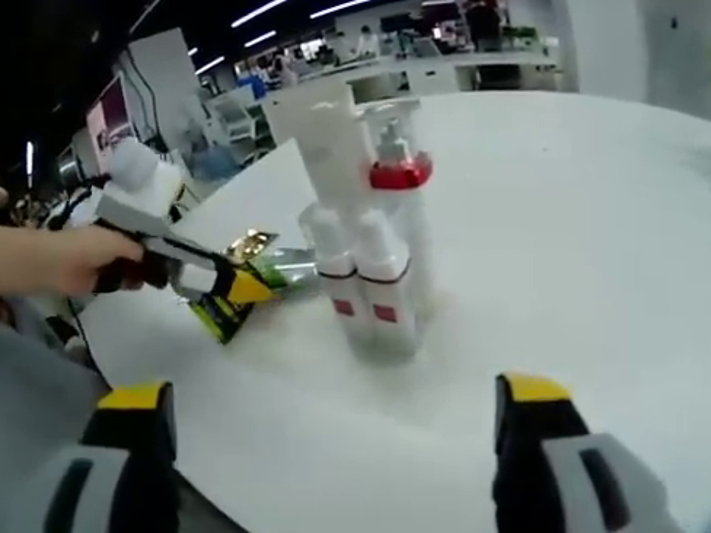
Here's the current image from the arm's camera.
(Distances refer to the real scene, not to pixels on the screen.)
(1) How far does the spot at pixel [265, 274] sit from the spot at pixel [359, 243]? Round it. Answer in a sentence.
Solution: The distance from the spot at pixel [359, 243] to the spot at pixel [265, 274] is 15 cm.
(2) Tell me the distance from the viewpoint to the spot at pixel [359, 243]. Round it. Answer in a sentence.
Solution: The distance from the camera to the spot at pixel [359, 243] is 17 cm.
(3) Give an estimate of the distance between the spot at pixel [255, 187] and the spot at pixel [533, 22]. Round it. Answer in a sentence.
Solution: Between the spot at pixel [255, 187] and the spot at pixel [533, 22], the distance is 533 cm.
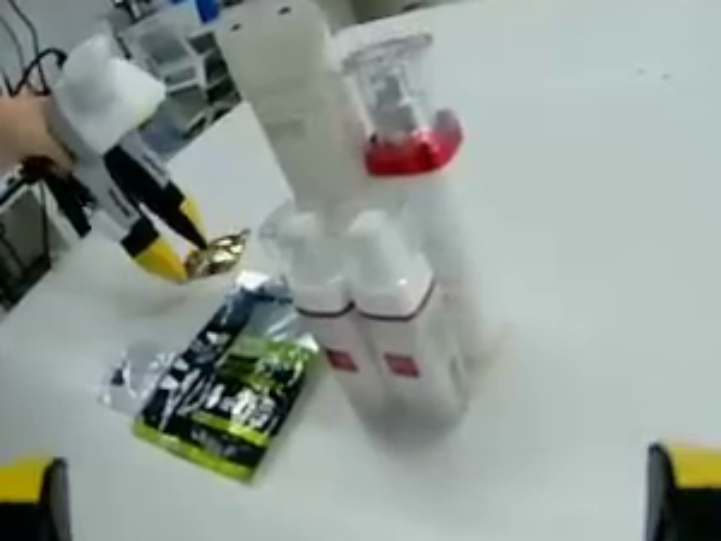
(4) How far does the spot at pixel [227, 215] sit from the spot at pixel [590, 448]? Round it. Answer in a sentence.
Solution: The distance from the spot at pixel [590, 448] to the spot at pixel [227, 215] is 42 cm.
(5) Tell me the distance from the viewpoint to the spot at pixel [227, 215]. Round it. Answer in a sentence.
Solution: The distance from the camera to the spot at pixel [227, 215] is 52 cm.
(6) Give an estimate of the distance between the spot at pixel [568, 97] and the spot at pixel [1, 3]. Round it. Answer in a sentence.
Solution: Between the spot at pixel [568, 97] and the spot at pixel [1, 3], the distance is 473 cm.
